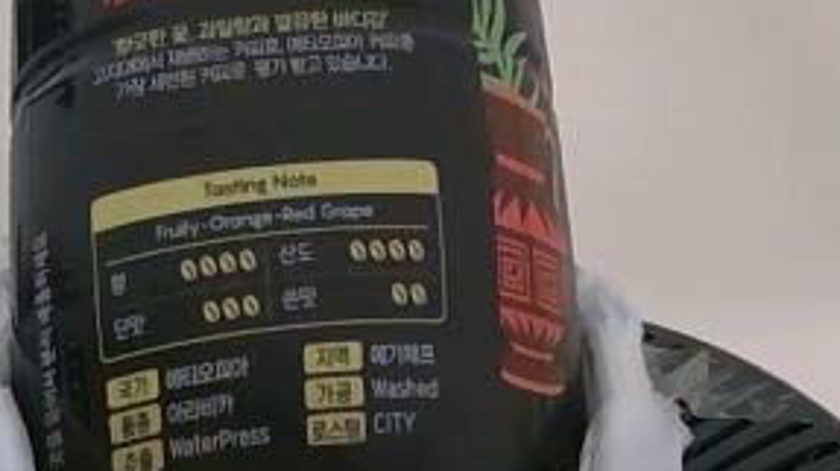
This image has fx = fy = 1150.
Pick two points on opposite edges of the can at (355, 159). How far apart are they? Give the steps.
Actual size: about 5.2 cm
Endpoints: (12, 187), (557, 143)
Size in pixels = sqrt((557 - 12)^2 + (187 - 143)^2) = 547 px
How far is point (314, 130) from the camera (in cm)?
10.1
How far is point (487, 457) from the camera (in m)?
0.10
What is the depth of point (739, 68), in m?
0.28
